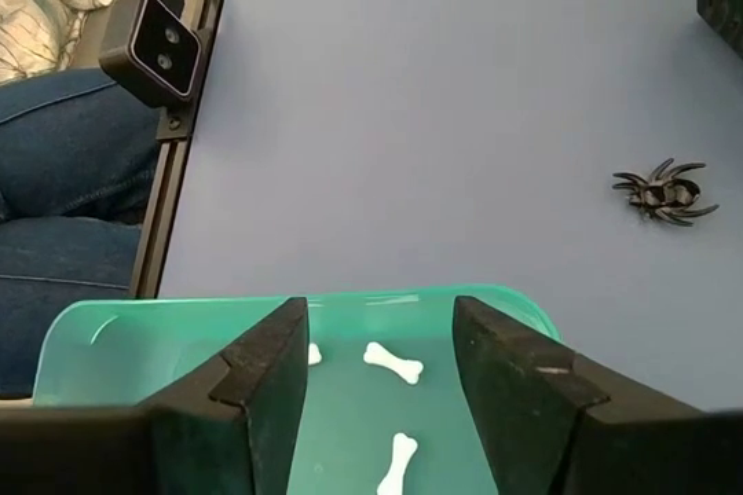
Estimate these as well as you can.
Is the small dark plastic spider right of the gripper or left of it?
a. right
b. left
a. right
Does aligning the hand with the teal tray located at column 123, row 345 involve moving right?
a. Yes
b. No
b. No
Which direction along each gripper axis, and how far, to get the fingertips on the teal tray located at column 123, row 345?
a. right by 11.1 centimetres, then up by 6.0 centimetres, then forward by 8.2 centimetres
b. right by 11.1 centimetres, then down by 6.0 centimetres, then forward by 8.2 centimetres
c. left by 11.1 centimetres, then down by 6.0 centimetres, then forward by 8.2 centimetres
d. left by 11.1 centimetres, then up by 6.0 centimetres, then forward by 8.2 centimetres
c. left by 11.1 centimetres, then down by 6.0 centimetres, then forward by 8.2 centimetres
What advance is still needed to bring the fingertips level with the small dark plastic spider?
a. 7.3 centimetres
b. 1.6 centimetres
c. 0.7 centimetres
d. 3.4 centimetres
a. 7.3 centimetres
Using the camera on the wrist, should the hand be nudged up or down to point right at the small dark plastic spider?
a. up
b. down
a. up
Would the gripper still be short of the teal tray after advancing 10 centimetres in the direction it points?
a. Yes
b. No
b. No
